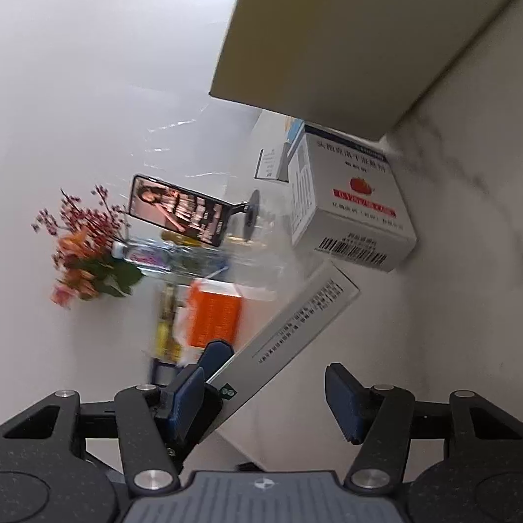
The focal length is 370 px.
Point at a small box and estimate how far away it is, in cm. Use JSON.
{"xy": [349, 209], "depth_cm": 19.0}
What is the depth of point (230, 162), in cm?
100.2
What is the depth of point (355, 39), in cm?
15.7
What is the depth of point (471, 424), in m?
0.07
